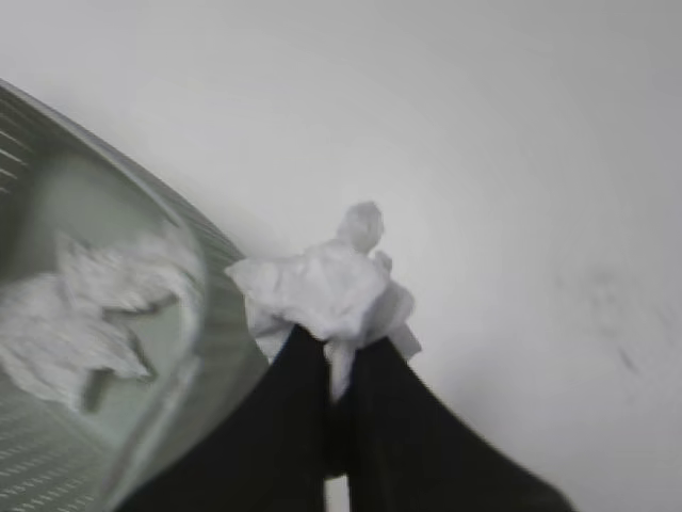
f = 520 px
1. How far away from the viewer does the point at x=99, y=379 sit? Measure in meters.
0.31 meters
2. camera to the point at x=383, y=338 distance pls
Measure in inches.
4 inches
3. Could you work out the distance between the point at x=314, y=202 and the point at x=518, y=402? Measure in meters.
0.17 meters
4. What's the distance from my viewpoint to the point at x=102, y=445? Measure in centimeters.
31 centimeters
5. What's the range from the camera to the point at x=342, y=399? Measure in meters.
0.10 meters
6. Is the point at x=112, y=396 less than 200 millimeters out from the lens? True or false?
false
